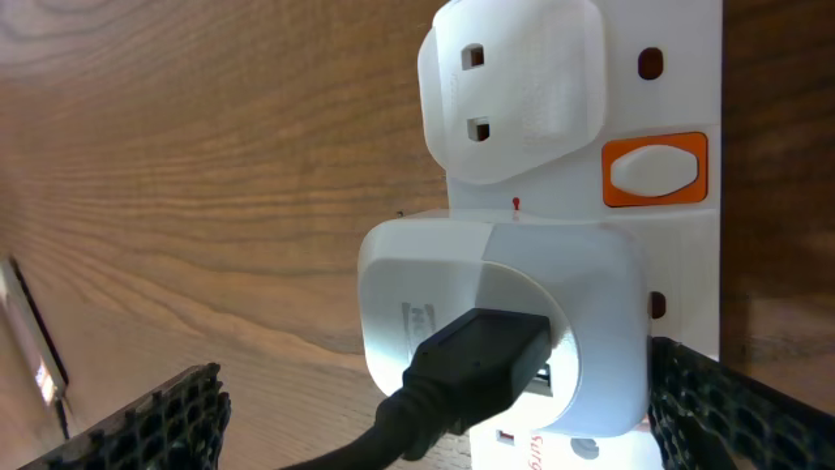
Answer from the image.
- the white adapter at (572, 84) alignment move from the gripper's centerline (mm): right 35 / up 62
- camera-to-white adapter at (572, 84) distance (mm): 94
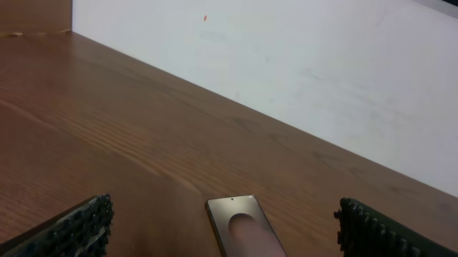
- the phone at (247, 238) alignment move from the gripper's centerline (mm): right 21 / down 172
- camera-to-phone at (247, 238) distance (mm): 281
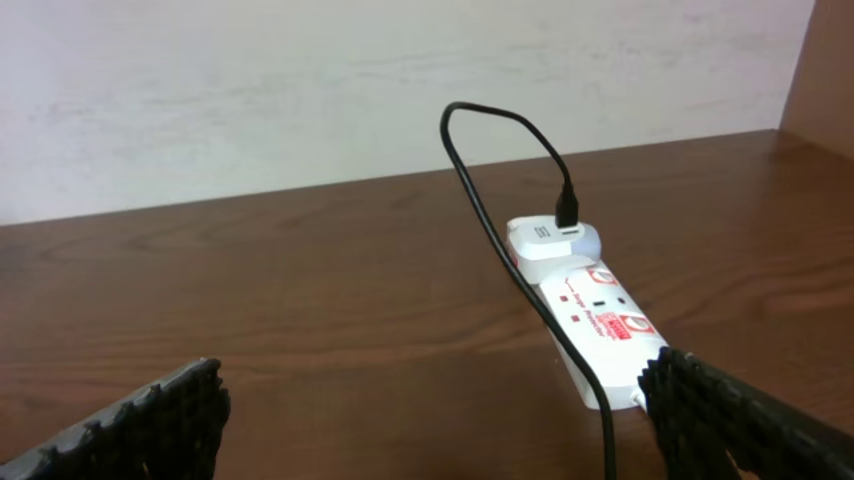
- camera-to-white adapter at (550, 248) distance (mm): 353
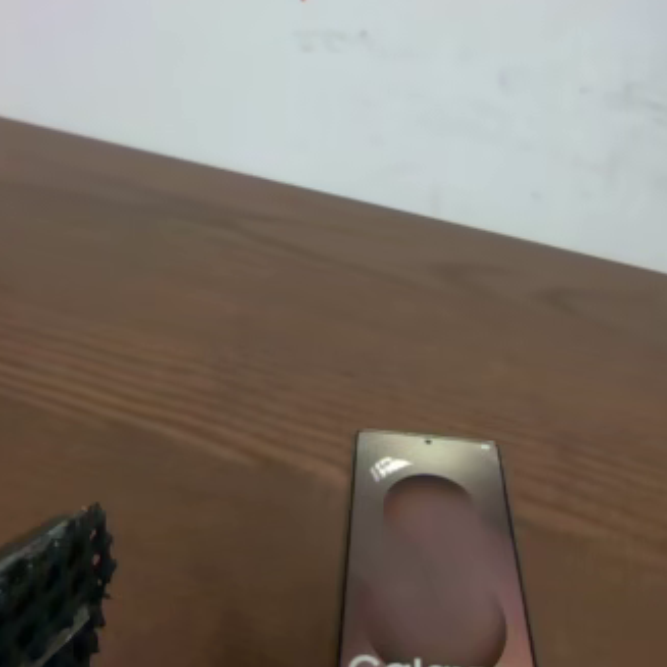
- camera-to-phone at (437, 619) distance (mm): 263
